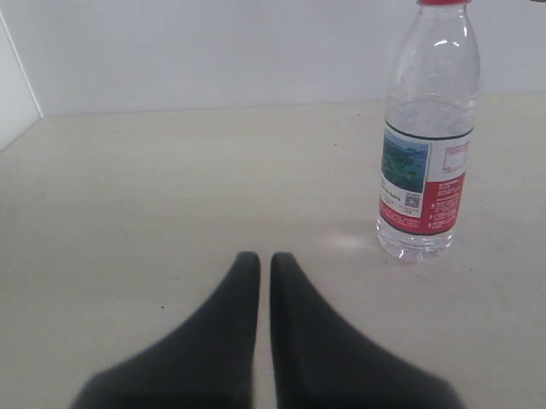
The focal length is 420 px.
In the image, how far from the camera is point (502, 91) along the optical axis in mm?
658

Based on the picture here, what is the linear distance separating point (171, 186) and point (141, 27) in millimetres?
278

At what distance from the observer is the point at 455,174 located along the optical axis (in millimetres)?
321

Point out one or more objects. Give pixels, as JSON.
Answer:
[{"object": "water bottle", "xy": [426, 146]}]

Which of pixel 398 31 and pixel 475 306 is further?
pixel 398 31

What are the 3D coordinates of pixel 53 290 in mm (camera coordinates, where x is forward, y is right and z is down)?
(397, -204, 98)

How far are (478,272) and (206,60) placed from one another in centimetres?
49.4

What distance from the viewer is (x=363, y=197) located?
1.519 ft

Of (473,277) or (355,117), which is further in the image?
(355,117)

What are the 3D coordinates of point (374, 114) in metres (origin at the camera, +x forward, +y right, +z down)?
(0.636, 0.155, -0.107)

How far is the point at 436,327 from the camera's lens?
319 millimetres

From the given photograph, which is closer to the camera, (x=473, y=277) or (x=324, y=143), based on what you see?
(x=473, y=277)

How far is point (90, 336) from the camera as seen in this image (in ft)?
1.136

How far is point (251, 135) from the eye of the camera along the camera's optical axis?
0.621 metres

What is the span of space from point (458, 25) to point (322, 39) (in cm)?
37.7

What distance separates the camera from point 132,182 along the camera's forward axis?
0.544 m

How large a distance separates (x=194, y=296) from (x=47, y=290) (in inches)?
5.66

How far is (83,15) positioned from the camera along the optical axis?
64.2 centimetres
